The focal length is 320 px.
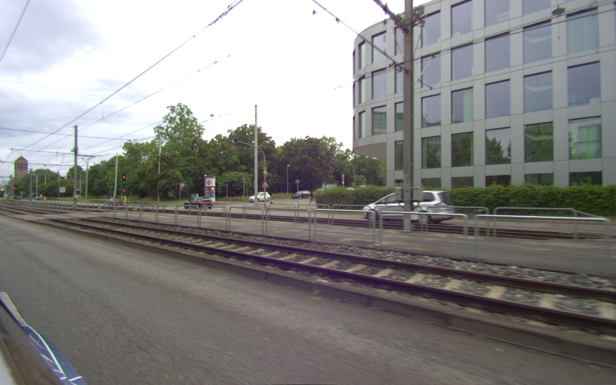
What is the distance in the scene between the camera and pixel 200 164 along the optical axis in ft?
187

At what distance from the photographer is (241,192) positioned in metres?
57.1

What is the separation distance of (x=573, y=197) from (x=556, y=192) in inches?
30.5

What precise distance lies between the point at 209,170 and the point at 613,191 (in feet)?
184

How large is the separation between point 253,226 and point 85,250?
19.5 ft

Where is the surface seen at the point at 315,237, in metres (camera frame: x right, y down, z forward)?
(0.35, 1.31, 9.26)

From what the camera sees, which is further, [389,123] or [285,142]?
[285,142]

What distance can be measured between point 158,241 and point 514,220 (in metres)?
17.8

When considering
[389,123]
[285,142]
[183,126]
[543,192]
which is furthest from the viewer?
[285,142]

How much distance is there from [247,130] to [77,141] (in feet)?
91.7

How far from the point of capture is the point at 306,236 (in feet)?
31.9

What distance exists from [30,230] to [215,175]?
4451cm

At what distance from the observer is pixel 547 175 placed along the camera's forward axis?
22364 millimetres

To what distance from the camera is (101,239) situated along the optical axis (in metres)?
10.9

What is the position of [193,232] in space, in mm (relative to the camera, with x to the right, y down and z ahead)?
(-4074, 1497, 11885)

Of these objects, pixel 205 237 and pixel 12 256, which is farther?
pixel 205 237

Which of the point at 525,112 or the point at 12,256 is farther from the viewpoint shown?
the point at 525,112

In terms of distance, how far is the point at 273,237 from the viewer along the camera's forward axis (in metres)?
10.1

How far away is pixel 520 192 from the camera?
58.4ft

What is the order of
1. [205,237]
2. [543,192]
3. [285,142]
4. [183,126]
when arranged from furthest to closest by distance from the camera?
[285,142] > [183,126] > [543,192] > [205,237]

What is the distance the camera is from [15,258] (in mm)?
7415

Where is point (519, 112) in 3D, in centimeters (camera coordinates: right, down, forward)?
(1578, -562, 2332)

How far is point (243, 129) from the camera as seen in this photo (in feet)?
225
